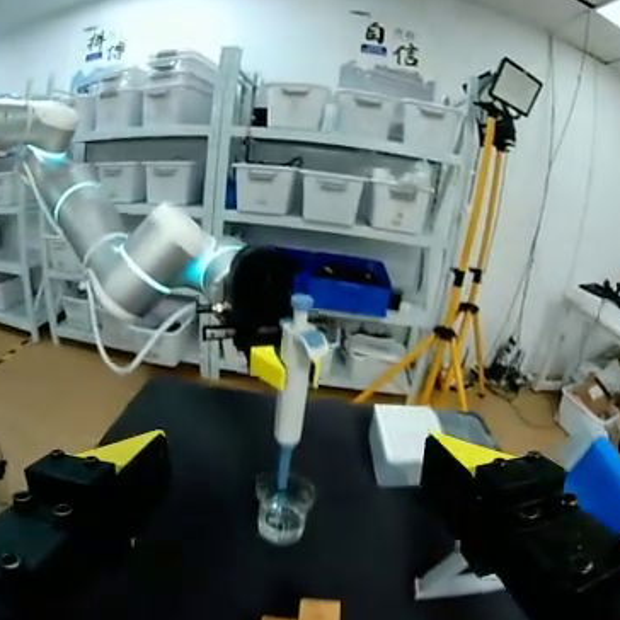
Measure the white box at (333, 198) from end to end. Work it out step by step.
True span ≈ 24.3 cm
Opposite edges: (304, 195), (358, 201)
Span in pixels = √((358 − 304)² + (201 − 195)²) = 54 px
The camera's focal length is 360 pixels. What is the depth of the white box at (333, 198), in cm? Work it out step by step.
Distance from the camera = focal length × true span ÷ span in pixels = 360 × 24.3 ÷ 54 = 162.0 cm
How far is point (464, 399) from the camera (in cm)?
154.8
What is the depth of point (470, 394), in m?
2.103
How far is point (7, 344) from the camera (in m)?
1.962
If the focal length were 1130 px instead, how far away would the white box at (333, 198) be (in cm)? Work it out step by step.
Distance from the camera = focal length × true span ÷ span in pixels = 1130 × 24.3 ÷ 54 = 508.5 cm
